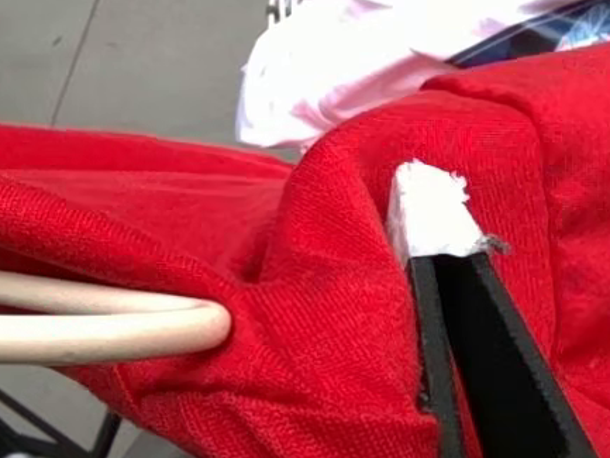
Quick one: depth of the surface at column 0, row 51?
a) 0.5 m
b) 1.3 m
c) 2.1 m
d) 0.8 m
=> b
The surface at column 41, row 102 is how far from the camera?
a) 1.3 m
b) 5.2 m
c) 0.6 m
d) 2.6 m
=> a
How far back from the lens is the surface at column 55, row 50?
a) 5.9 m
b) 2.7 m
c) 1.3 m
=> c
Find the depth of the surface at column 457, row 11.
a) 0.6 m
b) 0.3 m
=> a
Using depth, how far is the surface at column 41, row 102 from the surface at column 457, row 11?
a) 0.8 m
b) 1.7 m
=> a
